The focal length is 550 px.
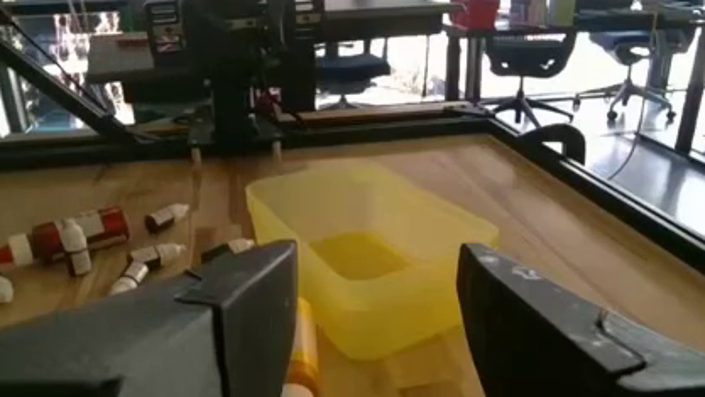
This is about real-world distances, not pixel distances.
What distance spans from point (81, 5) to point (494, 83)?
8.921ft

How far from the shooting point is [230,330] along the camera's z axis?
2.67 inches

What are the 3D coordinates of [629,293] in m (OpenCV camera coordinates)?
(0.212, 0.072, 0.428)

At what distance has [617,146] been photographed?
3.33 meters

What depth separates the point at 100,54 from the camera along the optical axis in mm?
1136

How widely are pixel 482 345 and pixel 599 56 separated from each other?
13.297 feet

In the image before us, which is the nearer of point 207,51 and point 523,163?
point 207,51

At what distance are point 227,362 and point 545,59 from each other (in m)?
3.45

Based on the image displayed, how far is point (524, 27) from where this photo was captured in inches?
94.71

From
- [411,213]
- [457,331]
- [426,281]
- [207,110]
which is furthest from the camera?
[207,110]

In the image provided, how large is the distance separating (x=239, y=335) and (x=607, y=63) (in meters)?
4.13

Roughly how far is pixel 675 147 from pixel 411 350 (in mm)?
3391

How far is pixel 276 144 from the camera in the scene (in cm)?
72.6

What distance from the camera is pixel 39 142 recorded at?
28.80 inches

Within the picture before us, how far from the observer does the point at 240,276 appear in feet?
0.27

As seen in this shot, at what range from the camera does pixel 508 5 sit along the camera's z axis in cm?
251.2

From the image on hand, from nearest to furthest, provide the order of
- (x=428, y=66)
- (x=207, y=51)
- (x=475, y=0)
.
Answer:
(x=207, y=51), (x=475, y=0), (x=428, y=66)

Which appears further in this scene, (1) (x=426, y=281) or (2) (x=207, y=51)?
(2) (x=207, y=51)

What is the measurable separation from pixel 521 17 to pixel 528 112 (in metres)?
1.23

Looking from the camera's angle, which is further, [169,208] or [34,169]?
[34,169]

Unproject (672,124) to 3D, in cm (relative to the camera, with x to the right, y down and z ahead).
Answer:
(200.6, -47.0, 346.8)

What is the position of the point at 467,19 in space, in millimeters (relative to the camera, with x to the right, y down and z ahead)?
(513, -803, 2426)

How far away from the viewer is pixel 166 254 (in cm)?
46.5
